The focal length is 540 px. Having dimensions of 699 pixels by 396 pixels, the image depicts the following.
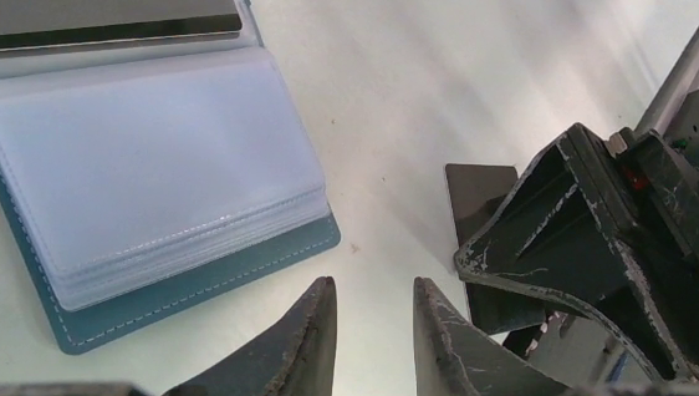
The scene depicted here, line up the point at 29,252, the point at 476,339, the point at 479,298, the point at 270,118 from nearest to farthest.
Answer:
the point at 476,339 → the point at 29,252 → the point at 270,118 → the point at 479,298

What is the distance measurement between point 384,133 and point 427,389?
16.1cm

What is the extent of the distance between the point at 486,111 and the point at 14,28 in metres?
0.213

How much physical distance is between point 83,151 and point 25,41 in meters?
0.038

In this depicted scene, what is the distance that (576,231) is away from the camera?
0.196 metres

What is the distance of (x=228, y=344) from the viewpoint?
0.604 ft

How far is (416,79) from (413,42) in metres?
0.020

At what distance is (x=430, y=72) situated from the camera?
0.272 meters

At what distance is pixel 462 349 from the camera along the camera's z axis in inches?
3.56

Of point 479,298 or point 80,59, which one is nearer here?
point 80,59

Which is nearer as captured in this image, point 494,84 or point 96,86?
point 96,86

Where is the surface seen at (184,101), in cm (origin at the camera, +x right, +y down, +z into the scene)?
(-5.5, -3.2, 18.5)

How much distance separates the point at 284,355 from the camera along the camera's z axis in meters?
0.090

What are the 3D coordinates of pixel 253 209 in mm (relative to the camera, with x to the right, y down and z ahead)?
(-33, 4, 188)

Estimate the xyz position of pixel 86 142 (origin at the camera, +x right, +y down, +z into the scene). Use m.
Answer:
(-0.079, -0.016, 0.166)

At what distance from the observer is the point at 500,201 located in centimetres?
27.6

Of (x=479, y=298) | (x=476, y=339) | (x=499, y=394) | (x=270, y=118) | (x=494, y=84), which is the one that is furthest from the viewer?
(x=494, y=84)

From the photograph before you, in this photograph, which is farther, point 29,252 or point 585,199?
point 585,199

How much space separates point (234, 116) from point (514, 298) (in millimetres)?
163

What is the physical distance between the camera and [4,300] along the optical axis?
15.5cm

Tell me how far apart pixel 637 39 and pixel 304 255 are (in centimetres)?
34.9

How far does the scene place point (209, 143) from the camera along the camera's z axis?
18.6 centimetres

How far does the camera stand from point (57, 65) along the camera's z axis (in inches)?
6.74
